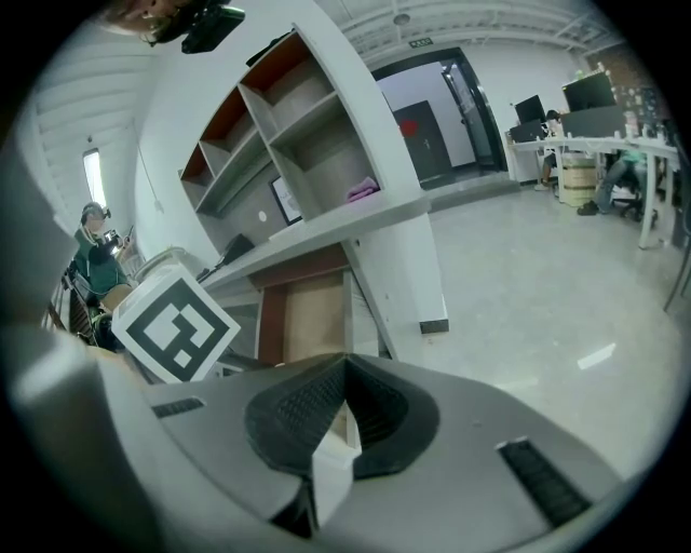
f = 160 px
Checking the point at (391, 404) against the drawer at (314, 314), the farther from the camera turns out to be the drawer at (314, 314).
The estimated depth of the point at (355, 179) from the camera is 49cm.
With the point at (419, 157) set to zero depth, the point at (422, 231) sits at -261cm.
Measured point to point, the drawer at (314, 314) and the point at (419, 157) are 431cm apart.
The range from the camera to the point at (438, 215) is 217cm.
